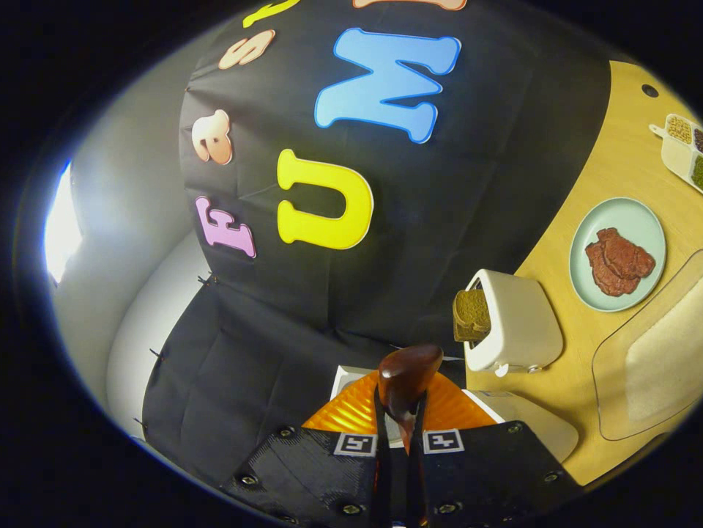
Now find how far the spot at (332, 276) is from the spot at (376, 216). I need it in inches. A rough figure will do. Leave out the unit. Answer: 11
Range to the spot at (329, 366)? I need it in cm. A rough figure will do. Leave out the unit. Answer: 88
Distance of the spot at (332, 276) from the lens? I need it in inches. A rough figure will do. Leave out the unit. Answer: 30
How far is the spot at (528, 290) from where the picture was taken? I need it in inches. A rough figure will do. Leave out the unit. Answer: 14
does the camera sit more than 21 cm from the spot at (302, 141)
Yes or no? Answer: Yes
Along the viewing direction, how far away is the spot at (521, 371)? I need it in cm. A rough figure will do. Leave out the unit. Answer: 29
